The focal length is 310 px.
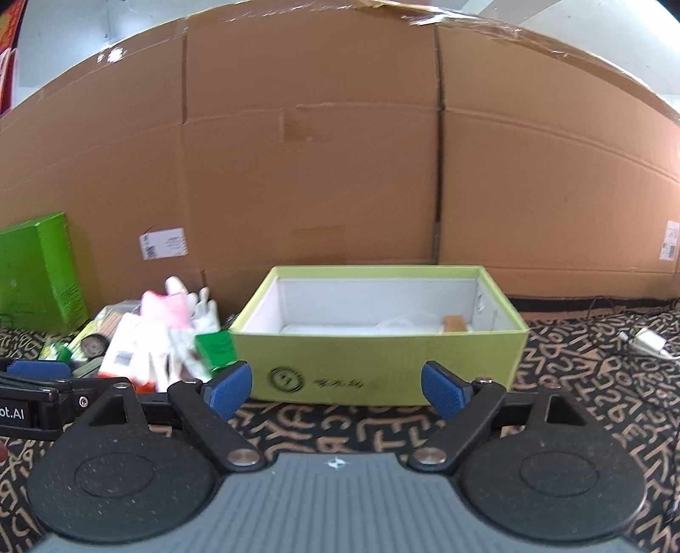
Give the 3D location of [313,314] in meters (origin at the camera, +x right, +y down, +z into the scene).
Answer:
(-0.032, 0.035, 0.449)

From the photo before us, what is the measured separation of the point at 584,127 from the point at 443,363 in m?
0.45

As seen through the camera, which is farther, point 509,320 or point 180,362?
point 180,362

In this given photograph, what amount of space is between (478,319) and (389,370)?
18.3 centimetres

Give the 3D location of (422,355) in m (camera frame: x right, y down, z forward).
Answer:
(0.078, 0.059, 0.274)

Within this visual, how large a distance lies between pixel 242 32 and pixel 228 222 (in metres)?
0.28

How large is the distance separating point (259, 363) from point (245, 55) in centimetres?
38.2

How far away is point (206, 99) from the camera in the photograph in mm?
345

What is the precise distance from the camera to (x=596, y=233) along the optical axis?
0.41 metres

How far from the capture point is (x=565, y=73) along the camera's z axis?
0.31 m

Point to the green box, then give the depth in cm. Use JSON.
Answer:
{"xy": [383, 365], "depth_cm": 28.3}

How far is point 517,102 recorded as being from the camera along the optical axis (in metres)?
0.34

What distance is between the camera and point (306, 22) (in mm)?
306

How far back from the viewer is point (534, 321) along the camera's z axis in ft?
1.51

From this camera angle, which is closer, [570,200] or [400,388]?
[400,388]

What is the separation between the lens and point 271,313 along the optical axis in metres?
0.40

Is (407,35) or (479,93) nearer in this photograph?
(407,35)

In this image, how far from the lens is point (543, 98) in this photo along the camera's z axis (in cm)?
33.3
